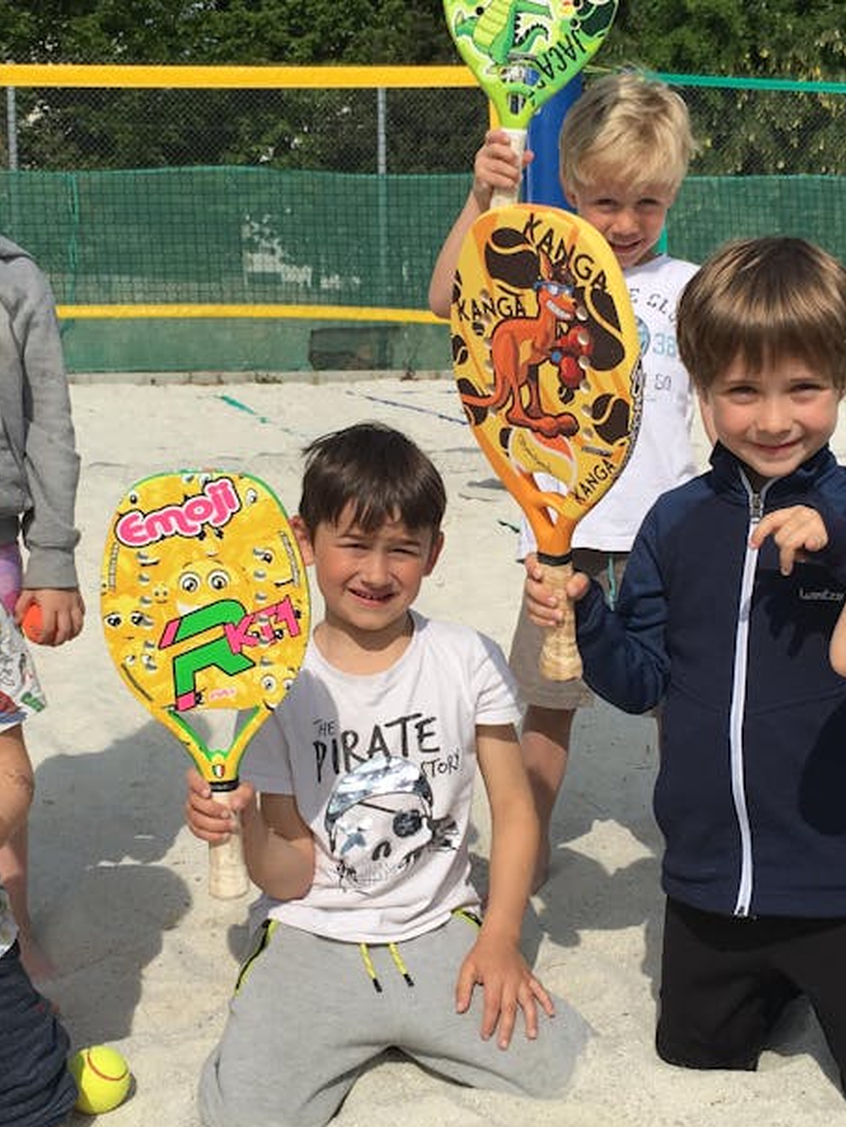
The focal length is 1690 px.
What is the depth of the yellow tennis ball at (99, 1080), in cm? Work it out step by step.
Edges: (96, 1044), (96, 1117)
Physical size ≈ 12.3 cm
Size in the image = 1117 - 1044 = 73 px
Depth = focal length * physical size / size in the image = 1690 * 12.3 / 73 = 284.8 cm
